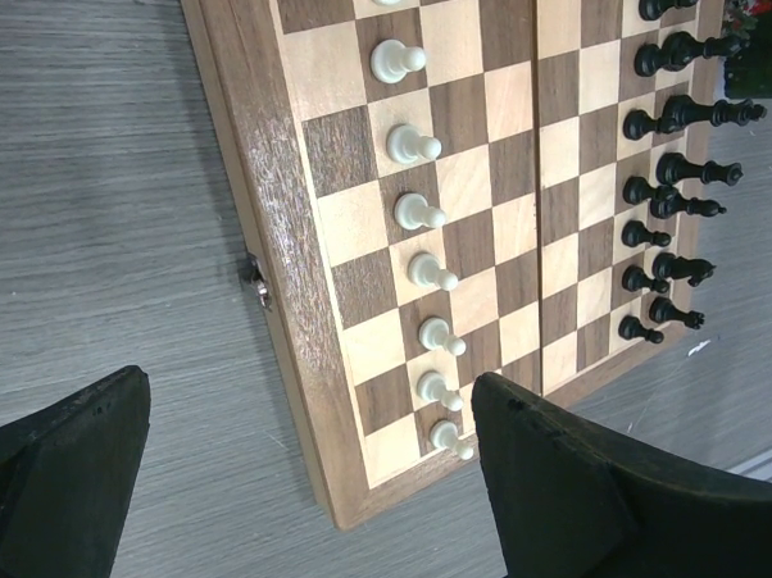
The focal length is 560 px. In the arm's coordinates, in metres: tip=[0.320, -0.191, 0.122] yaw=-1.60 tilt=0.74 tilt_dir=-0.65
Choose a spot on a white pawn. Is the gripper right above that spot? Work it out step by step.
White pawn: at (428, 276)
Spot straight below the gripper: (196, 289)
Gap right in the image ~ 0.098 m
Gap up in the image ~ 0.003 m
Image right, in the arm's axes = (cos(yaw), sin(yaw)) = (cos(-1.60), sin(-1.60)) = (-0.029, -1.000)
Image up, in the arm's axes = (-sin(yaw), cos(yaw)) = (1.000, -0.029)
Move = gap right * image right + gap up * image up = 0.098 * (-0.029, -1.000) + 0.003 * (1.000, -0.029) = (0.000, -0.098) m
Goal = tip + move = (0.320, -0.191) + (0.000, -0.098) = (0.320, -0.289) m
Distance to move = sqrt(0.000**2 + (-0.098)**2) = 0.098 m
Lined up (within 0.02 m)? 0.098 >= 0.02, so no
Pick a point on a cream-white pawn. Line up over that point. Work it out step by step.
Cream-white pawn: at (411, 146)
Spot straight below the gripper: (196, 289)
Gap right in the image ~ 0.079 m
Gap up in the image ~ 0.059 m
Image right, in the arm's axes = (cos(yaw), sin(yaw)) = (cos(-1.60), sin(-1.60)) = (-0.029, -1.000)
Image up, in the arm's axes = (-sin(yaw), cos(yaw)) = (1.000, -0.029)
Move = gap right * image right + gap up * image up = 0.079 * (-0.029, -1.000) + 0.059 * (1.000, -0.029) = (0.057, -0.081) m
Goal = tip + move = (0.320, -0.191) + (0.057, -0.081) = (0.377, -0.272) m
Distance to move = sqrt(0.057**2 + (-0.081)**2) = 0.099 m
Lined up to begin with (within 0.02 m)? 0.099 >= 0.02, so no
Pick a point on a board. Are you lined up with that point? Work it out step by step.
Board: at (304, 112)
Spot straight below the gripper: (196, 289)
Gap right in the image ~ 0.038 m
Gap up in the image ~ 0.072 m
Image right, in the arm's axes = (cos(yaw), sin(yaw)) = (cos(-1.60), sin(-1.60)) = (-0.029, -1.000)
Image up, in the arm's axes = (-sin(yaw), cos(yaw)) = (1.000, -0.029)
Move = gap right * image right + gap up * image up = 0.038 * (-0.029, -1.000) + 0.072 * (1.000, -0.029) = (0.071, -0.040) m
Goal = tip + move = (0.320, -0.191) + (0.071, -0.040) = (0.391, -0.231) m
Distance to move = sqrt(0.071**2 + (-0.040)**2) = 0.081 m
Lined up (within 0.02 m)? 0.081 >= 0.02, so no
